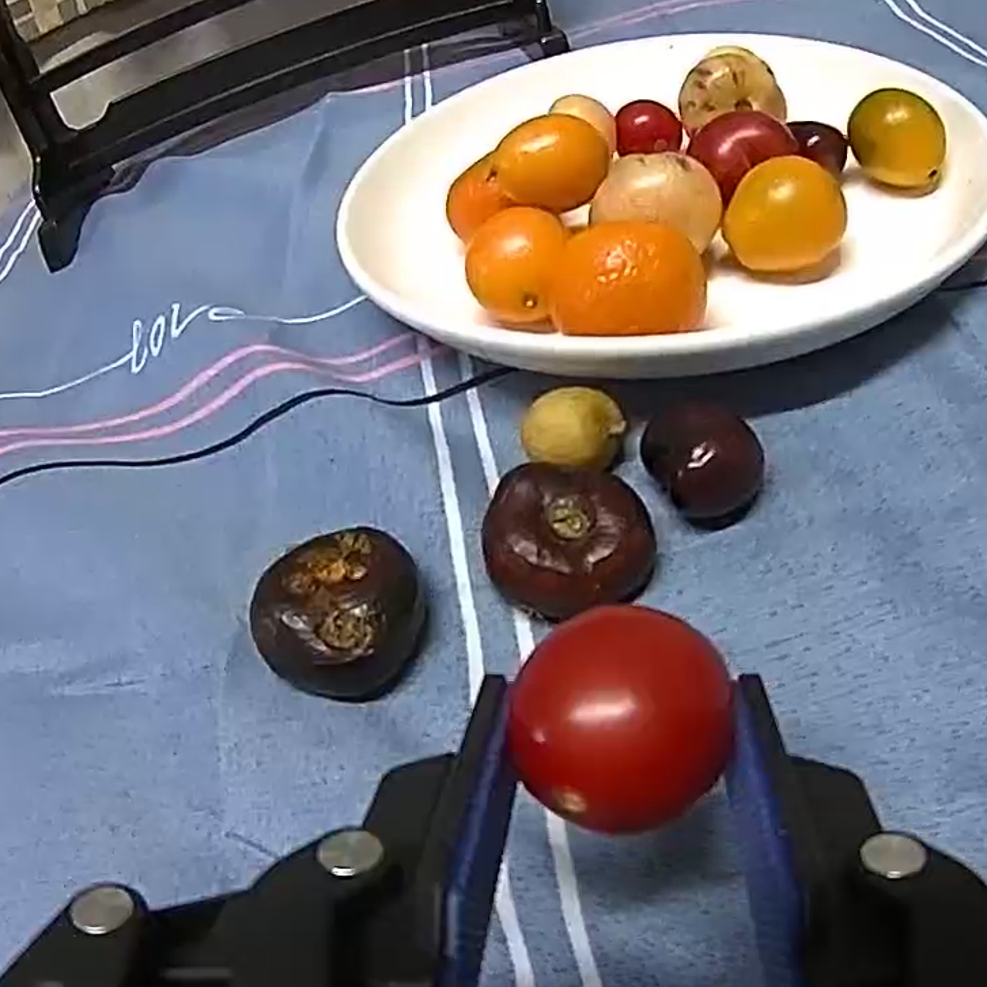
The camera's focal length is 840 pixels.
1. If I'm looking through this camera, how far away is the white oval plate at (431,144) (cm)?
35 centimetres
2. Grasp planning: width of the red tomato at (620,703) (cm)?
3 centimetres
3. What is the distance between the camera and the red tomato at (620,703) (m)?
0.10 metres
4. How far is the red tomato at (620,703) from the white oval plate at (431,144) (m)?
0.32 metres
